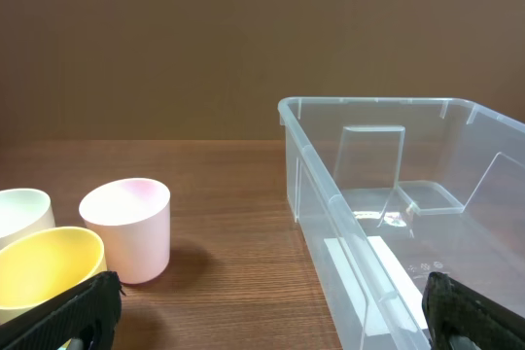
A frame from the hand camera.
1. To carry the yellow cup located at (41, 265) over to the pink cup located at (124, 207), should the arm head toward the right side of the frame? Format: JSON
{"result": "yes"}
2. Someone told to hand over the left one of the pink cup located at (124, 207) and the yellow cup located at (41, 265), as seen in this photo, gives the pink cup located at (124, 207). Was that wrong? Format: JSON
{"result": "yes"}
